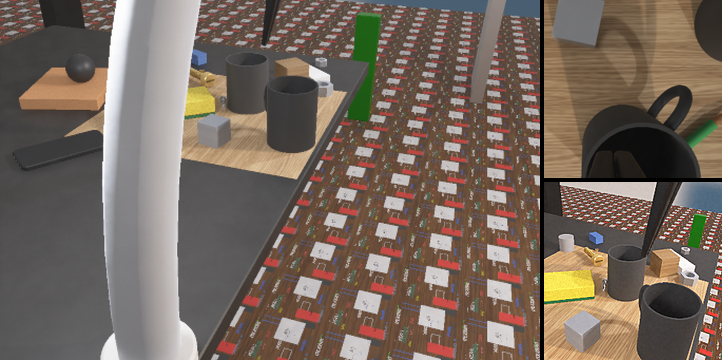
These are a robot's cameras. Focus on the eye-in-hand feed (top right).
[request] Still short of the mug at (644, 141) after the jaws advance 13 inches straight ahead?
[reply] nope
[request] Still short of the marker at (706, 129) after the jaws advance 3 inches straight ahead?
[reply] yep
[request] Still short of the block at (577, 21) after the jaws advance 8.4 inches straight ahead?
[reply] nope
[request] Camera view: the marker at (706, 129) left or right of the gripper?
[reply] Right, no doubt.
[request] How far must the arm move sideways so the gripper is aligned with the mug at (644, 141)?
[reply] 1.7 inches to the right.
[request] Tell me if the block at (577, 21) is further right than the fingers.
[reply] nope
